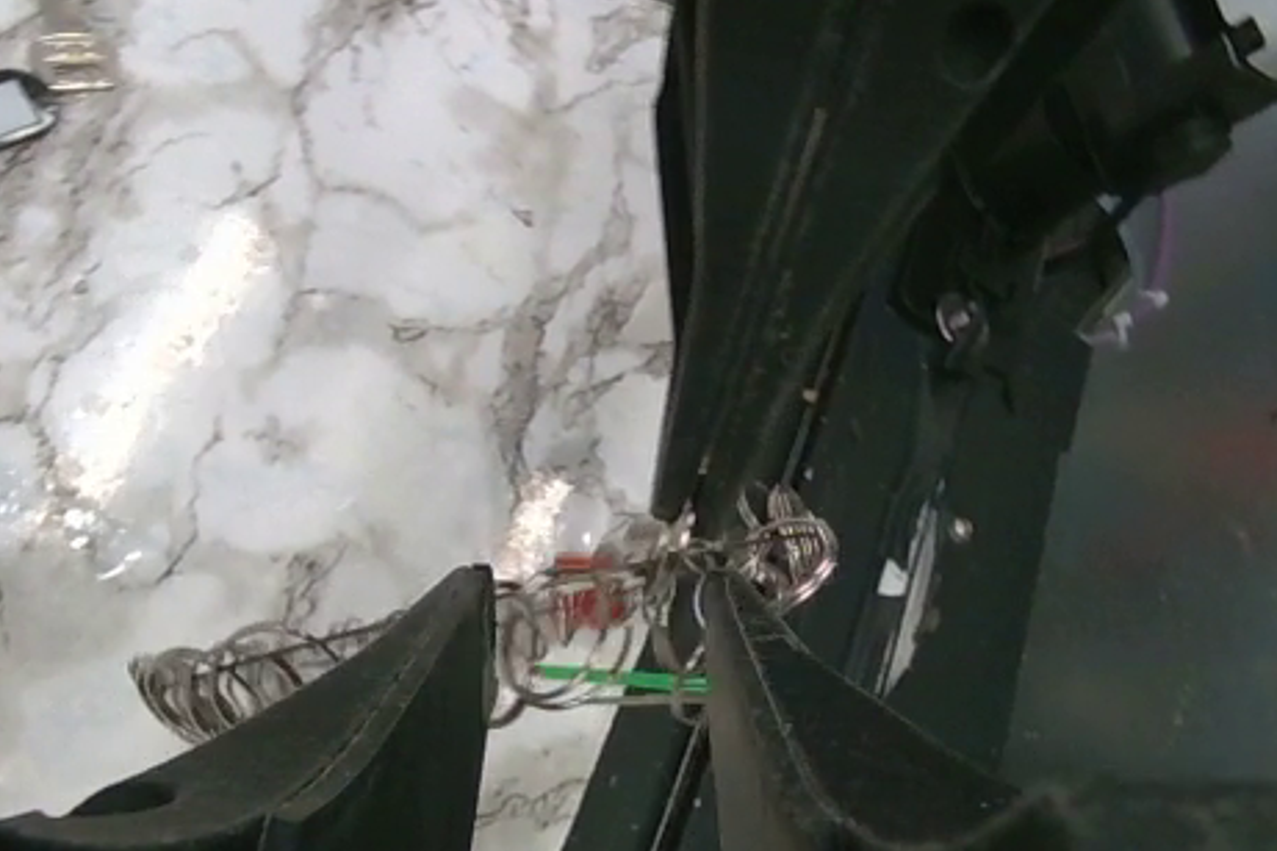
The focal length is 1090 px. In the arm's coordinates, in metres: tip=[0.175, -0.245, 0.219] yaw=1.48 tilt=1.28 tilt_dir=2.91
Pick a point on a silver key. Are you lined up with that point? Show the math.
Silver key: at (70, 59)
Going straight down, the gripper lands at: (544, 619)
Gap right in the image ≈ -0.103 m
Gap up in the image ≈ 0.207 m
Image right, in the arm's axes = (cos(yaw), sin(yaw)) = (cos(1.48), sin(1.48)) = (0.091, 0.996)
Image up, in the arm's axes = (-sin(yaw), cos(yaw)) = (-0.996, 0.091)
Move = gap right × image right + gap up × image up = -0.103 × (0.091, 0.996) + 0.207 × (-0.996, 0.091) = (-0.216, -0.084) m
New position = tip + move = (0.175, -0.245) + (-0.216, -0.084) = (-0.041, -0.329) m
Length of the move = √((-0.216)² + (-0.084)²) = 0.232 m
Lined up (within 0.02 m)? 0.232 ≥ 0.02, so no
